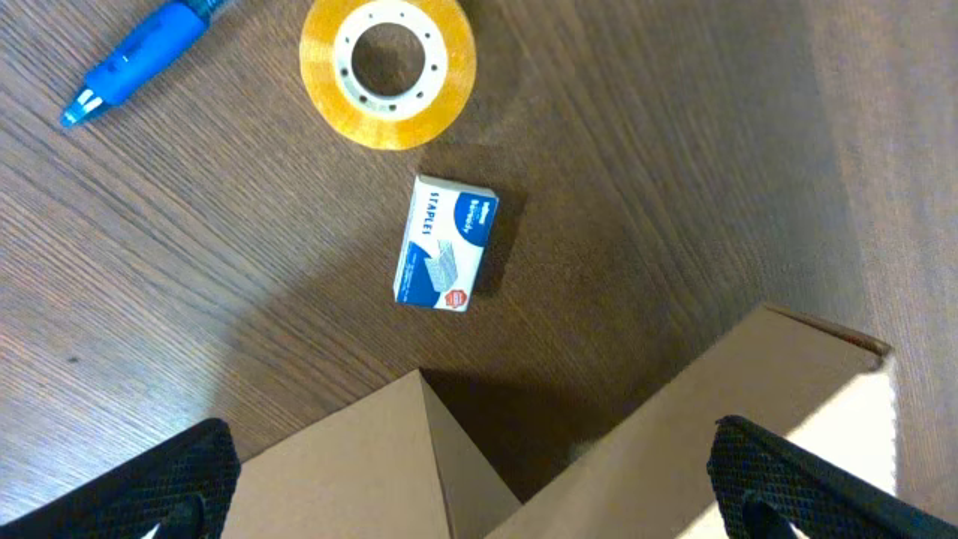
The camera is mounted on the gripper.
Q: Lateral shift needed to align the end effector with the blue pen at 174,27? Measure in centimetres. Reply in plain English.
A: Something like 9.2 cm to the left.
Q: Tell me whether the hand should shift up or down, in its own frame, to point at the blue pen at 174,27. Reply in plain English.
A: It's up in the gripper's frame.
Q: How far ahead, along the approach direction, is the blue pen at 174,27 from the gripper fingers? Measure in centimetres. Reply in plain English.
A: Close to 9.3 cm.
